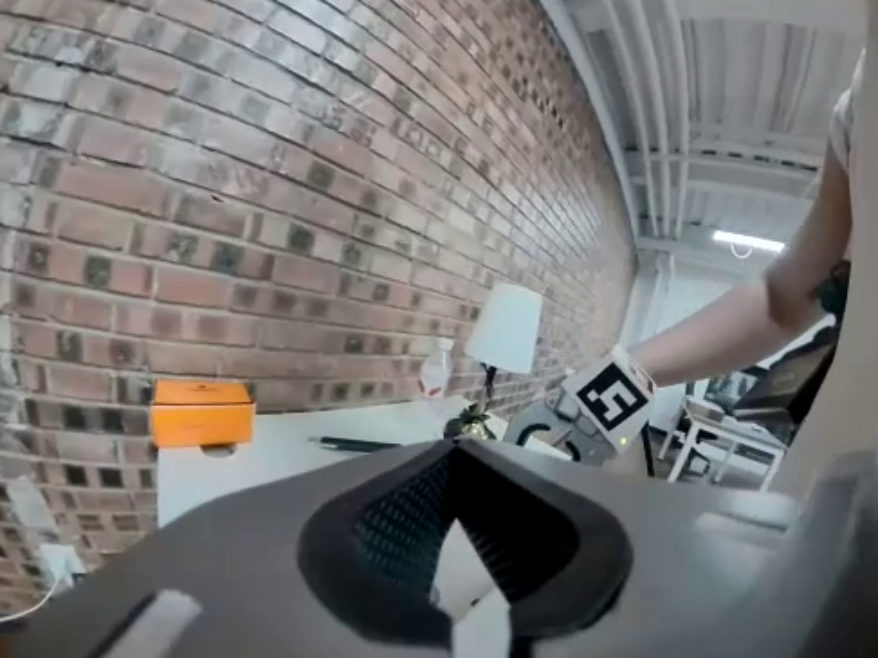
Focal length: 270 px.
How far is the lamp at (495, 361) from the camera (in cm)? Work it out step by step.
Real span ~ 13.8 cm
Opposite edges: (469, 356), (531, 368)
Apparent span = sqrt((531 - 469)**2 + (368 - 356)**2) = 63 px
Distance from the camera = focal length * real span / apparent span = 270 * 13.8 / 63 = 59.1 cm
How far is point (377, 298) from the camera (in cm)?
60.6
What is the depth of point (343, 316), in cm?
55.1
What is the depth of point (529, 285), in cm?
114.8
